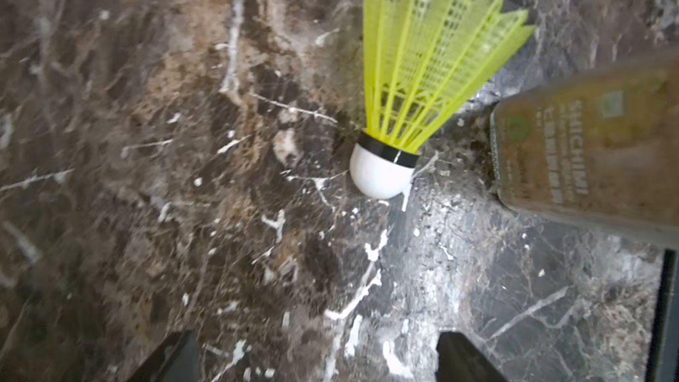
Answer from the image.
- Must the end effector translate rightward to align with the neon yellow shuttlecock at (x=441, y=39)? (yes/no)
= yes
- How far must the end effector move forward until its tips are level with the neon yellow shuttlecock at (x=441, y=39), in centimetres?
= 5.1
